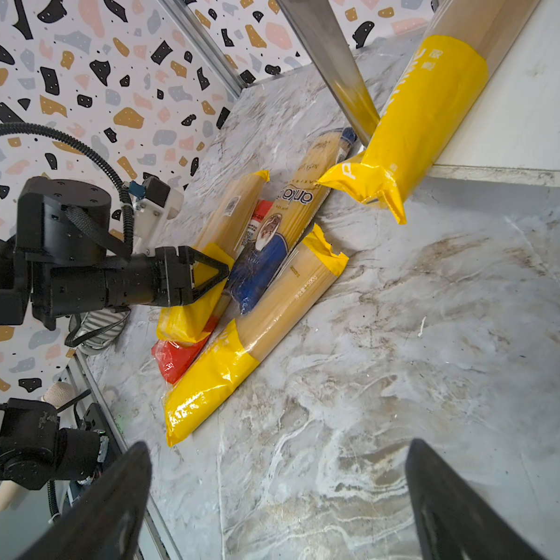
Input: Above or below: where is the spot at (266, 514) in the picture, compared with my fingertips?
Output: below
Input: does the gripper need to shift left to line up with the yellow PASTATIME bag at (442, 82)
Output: no
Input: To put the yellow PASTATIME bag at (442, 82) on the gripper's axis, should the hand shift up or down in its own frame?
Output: up
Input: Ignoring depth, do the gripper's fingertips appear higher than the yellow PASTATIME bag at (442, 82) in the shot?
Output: no
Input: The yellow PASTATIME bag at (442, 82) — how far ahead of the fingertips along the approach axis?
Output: roughly 228 millimeters
